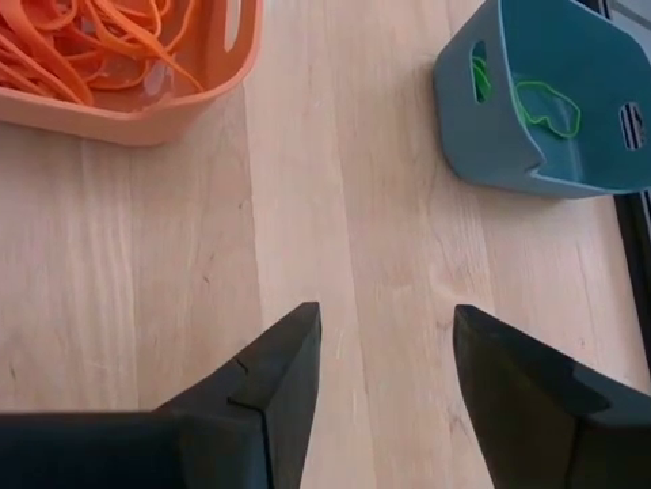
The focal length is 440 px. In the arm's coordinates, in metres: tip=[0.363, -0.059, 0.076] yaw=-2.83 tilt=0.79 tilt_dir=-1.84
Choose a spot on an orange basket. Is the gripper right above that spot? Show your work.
Orange basket: pixel (143, 116)
Where the gripper would land: (273, 342)
Offset right in the picture ≈ -0.060 m
Offset up in the picture ≈ 0.059 m
Picture right, in the arm's axes = (cos(yaw), sin(yaw)) = (cos(-2.83), sin(-2.83)) = (-0.952, -0.307)
Picture up, in the arm's axes = (-sin(yaw), cos(yaw)) = (0.307, -0.952)
Move = offset right × picture right + offset up × picture up = -0.060 × (-0.952, -0.307) + 0.059 × (0.307, -0.952) = (0.075, -0.038) m
New position = tip + move = (0.363, -0.059) + (0.075, -0.038) = (0.438, -0.097) m
Length of the move = √(0.075² + (-0.038)²) = 0.084 m
Lined up (within 0.02 m)? 0.084 ≥ 0.02, so no
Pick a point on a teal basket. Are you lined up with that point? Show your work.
Teal basket: pixel (555, 131)
Where the gripper would land: (273, 342)
Offset right in the picture ≈ 0.199 m
Offset up in the picture ≈ 0.151 m
Picture right, in the arm's axes = (cos(yaw), sin(yaw)) = (cos(-2.83), sin(-2.83)) = (-0.952, -0.307)
Picture up, in the arm's axes = (-sin(yaw), cos(yaw)) = (0.307, -0.952)
Move = offset right × picture right + offset up × picture up = 0.199 × (-0.952, -0.307) + 0.151 × (0.307, -0.952) = (-0.143, -0.205) m
New position = tip + move = (0.363, -0.059) + (-0.143, -0.205) = (0.220, -0.264) m
Length of the move = √((-0.143)² + (-0.205)²) = 0.250 m
Lined up (within 0.02 m)? 0.250 ≥ 0.02, so no
